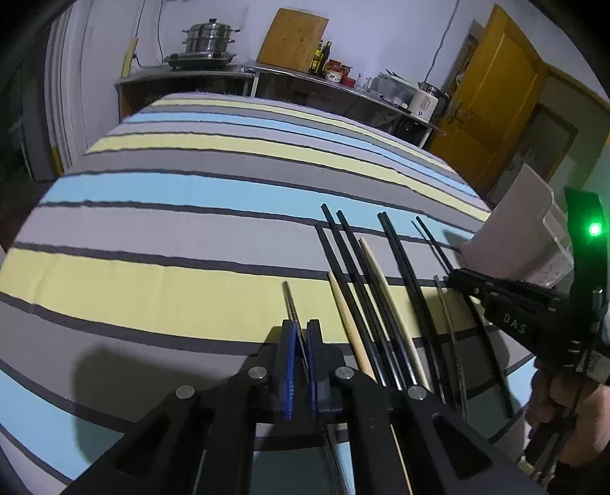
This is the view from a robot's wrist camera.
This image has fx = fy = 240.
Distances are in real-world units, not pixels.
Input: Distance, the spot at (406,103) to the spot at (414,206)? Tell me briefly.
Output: The distance is about 131.3 centimeters.
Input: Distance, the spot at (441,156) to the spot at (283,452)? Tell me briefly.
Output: The distance is about 176.1 centimeters.
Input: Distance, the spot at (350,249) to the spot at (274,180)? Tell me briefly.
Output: The distance is about 10.0 centimeters.
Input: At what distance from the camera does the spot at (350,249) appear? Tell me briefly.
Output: I'd estimate 18.4 centimeters.
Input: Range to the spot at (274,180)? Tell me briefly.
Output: 21.6 centimeters.
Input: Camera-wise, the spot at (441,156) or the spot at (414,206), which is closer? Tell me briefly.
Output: The closer one is the spot at (414,206).
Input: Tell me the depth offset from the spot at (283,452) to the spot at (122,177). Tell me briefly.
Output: Just about 7.9 centimeters.
